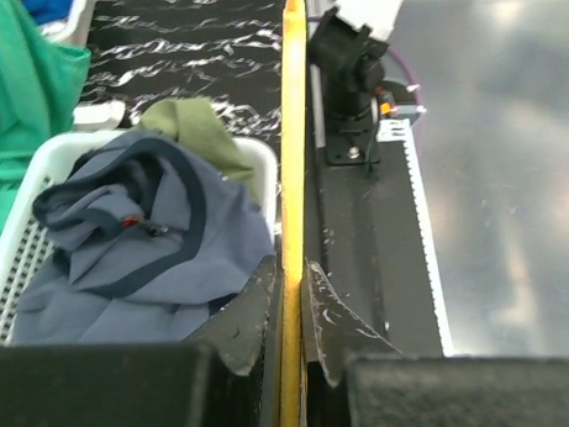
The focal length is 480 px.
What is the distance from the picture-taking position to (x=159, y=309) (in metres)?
0.41

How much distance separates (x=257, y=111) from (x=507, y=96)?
0.36 m

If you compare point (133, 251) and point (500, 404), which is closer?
point (500, 404)

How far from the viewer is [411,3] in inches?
30.76

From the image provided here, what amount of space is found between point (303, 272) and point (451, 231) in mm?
500

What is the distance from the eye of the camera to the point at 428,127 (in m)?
0.66

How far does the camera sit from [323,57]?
0.56m

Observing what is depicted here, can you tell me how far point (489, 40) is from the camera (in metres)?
0.74

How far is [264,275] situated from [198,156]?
0.40 metres

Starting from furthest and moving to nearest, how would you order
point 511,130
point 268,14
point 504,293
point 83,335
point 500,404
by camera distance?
point 268,14 > point 511,130 > point 504,293 > point 83,335 > point 500,404

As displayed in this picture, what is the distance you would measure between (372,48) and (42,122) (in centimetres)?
38.3

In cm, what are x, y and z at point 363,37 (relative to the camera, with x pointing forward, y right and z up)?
(53.1, 8.8, 19.6)

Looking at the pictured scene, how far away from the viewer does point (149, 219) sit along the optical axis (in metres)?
0.44

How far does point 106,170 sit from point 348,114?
1.085ft

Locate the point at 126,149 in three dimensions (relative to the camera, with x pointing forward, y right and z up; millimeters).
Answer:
(432, -140, 57)

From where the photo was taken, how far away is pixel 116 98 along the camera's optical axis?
0.70m

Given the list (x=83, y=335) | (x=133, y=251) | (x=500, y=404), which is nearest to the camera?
(x=500, y=404)

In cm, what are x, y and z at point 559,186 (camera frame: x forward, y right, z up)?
(60.8, 35.7, 3.4)

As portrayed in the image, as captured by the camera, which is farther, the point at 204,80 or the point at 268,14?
the point at 268,14

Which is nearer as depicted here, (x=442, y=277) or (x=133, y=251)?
(x=133, y=251)

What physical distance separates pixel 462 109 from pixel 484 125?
0.04 m

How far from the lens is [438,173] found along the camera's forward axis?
0.62 meters

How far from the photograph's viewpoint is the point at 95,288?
16.23 inches
